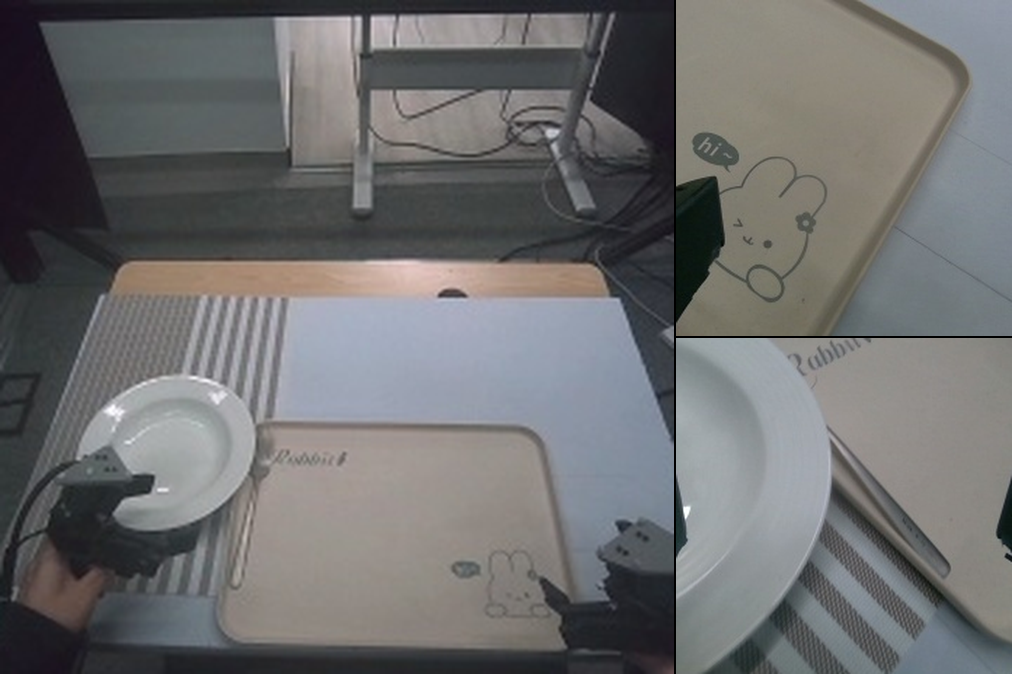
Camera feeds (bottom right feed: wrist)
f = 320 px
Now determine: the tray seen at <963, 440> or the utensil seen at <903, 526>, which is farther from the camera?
the tray
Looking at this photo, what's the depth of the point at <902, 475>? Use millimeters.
197 mm
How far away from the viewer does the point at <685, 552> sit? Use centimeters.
13.6 cm
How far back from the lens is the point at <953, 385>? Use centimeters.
24.9 cm
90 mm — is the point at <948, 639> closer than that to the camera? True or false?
false
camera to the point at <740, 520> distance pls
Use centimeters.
13.9 cm
